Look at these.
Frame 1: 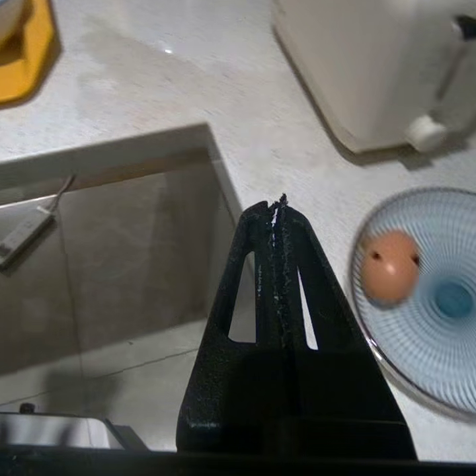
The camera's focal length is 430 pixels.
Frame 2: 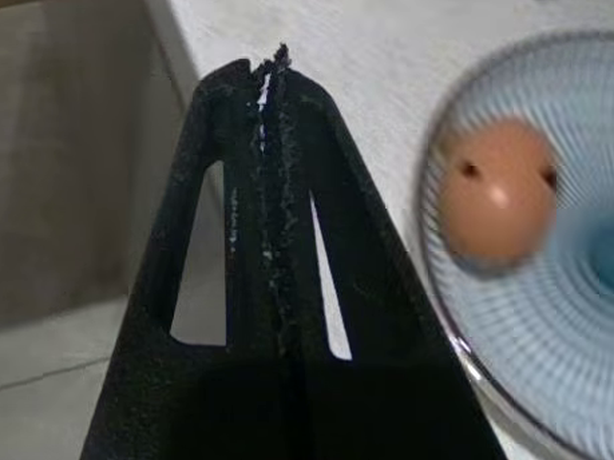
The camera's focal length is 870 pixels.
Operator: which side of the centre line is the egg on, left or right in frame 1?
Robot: right
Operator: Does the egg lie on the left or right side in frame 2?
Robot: right
